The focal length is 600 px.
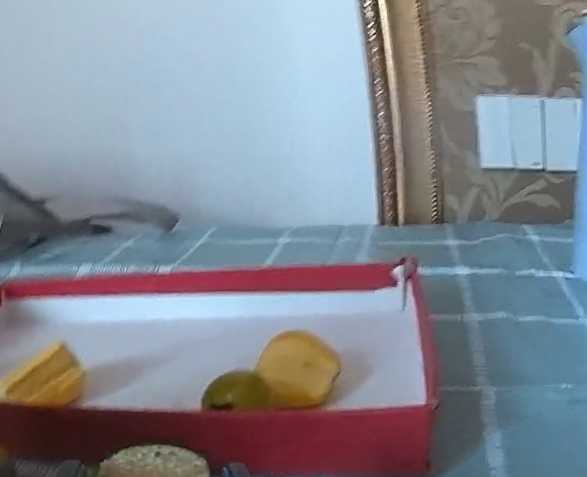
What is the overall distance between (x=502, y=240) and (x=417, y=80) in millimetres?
234

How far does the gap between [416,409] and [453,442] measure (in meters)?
0.055

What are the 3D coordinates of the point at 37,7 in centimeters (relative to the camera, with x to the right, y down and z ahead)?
(-38.3, -38.2, 86.0)

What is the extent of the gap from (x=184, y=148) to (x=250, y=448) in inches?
27.13

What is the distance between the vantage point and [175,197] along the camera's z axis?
89.8 centimetres

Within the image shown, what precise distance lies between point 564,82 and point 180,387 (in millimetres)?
620

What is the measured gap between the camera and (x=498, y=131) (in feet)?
2.370

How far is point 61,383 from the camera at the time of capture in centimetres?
30.5

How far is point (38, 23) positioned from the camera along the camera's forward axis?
2.845ft

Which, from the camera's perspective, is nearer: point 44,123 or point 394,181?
point 394,181

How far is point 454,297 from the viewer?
0.461 meters

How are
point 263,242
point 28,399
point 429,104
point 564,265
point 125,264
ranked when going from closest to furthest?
1. point 28,399
2. point 564,265
3. point 125,264
4. point 263,242
5. point 429,104

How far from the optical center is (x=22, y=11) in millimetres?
866

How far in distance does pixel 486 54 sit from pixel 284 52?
0.279 meters

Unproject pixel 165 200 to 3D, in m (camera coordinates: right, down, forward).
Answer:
(-0.191, -0.059, 0.902)

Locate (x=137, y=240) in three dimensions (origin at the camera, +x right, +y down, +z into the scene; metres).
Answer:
(-0.180, 0.001, 0.693)

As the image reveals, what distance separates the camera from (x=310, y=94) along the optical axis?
837 millimetres

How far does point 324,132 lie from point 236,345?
1.700 ft

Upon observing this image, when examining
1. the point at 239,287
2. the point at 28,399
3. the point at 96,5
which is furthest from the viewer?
the point at 96,5

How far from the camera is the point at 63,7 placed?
2.809 feet

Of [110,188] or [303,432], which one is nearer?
[303,432]

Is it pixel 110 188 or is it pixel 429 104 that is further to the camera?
pixel 110 188

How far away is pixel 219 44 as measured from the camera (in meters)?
0.838
